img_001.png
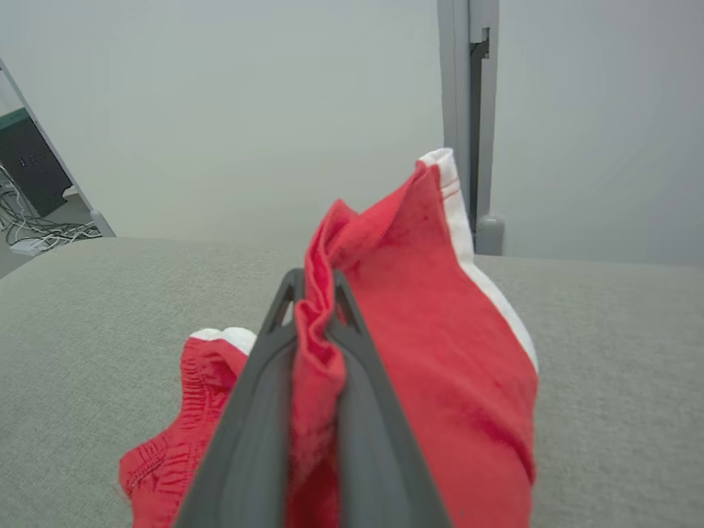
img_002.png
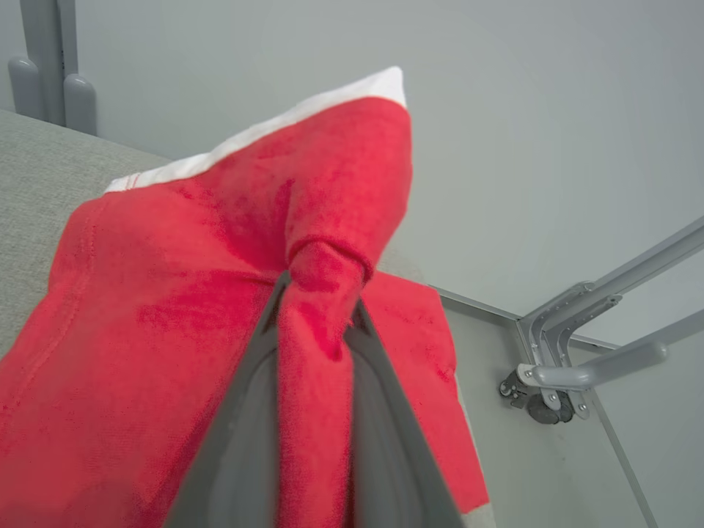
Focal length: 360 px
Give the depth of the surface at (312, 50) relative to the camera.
I'd say 455 mm.

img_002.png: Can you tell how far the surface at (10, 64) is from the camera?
Roughly 420 mm.

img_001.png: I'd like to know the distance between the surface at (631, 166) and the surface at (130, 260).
approx 656 mm

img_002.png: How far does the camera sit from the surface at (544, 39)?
Looks like 468 mm.

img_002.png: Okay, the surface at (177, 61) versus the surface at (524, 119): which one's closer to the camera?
The surface at (177, 61) is the nearer one.

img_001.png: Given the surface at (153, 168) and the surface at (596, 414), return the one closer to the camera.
That would be the surface at (596, 414).

